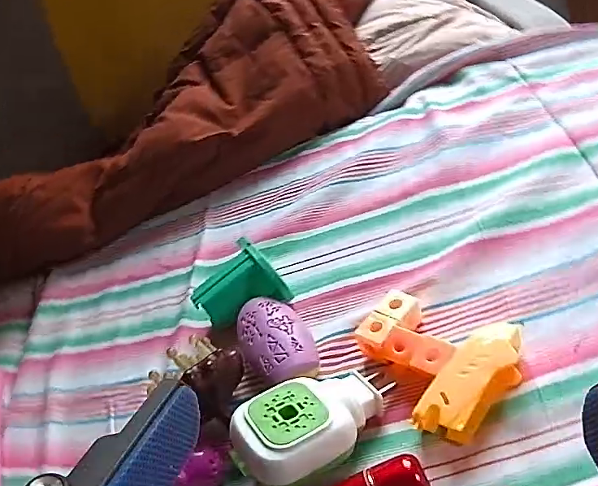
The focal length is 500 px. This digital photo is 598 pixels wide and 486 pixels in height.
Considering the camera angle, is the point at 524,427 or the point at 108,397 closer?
the point at 524,427

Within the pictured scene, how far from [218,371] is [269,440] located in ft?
0.263

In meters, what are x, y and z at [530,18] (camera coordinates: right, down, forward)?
(0.308, -0.315, 0.585)

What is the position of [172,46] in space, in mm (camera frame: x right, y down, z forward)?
(-254, -371, 890)

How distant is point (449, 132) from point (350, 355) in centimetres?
24.1

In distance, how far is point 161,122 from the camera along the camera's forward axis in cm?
50.5

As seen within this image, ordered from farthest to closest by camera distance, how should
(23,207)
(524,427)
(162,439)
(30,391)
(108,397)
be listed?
(23,207)
(30,391)
(108,397)
(524,427)
(162,439)

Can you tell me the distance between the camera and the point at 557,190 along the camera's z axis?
34.3cm

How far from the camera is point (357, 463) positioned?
25.3 cm

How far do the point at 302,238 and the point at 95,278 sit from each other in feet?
0.776

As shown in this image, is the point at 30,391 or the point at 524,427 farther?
the point at 30,391

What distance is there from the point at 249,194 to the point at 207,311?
170 mm

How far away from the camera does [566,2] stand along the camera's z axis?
0.774 m

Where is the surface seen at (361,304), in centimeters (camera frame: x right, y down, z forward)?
(4.3, 4.3, 34.6)

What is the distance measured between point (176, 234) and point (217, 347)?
16.6 cm

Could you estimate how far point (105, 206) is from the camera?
507 millimetres

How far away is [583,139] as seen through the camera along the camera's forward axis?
36.9 cm

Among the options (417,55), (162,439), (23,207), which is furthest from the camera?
(417,55)

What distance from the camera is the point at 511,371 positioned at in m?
0.244

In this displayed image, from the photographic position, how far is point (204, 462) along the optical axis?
26.6cm

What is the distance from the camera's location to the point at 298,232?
42.7 centimetres

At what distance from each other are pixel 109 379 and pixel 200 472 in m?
0.163

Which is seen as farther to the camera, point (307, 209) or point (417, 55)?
point (417, 55)
